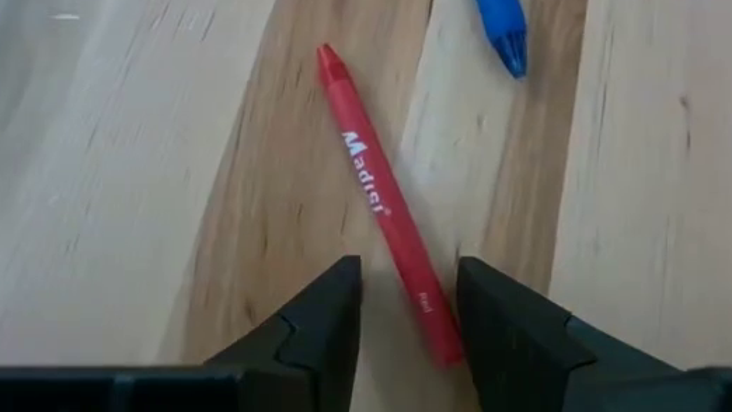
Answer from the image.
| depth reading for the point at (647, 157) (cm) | 11.8 |
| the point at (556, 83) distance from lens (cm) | 12.2 |
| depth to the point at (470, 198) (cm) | 11.5 |
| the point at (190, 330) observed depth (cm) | 10.7 |
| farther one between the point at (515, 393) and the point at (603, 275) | point at (603, 275) |
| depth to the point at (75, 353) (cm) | 10.5 |
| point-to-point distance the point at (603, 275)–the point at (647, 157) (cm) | 3.4 |
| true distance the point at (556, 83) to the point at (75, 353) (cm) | 13.8 |
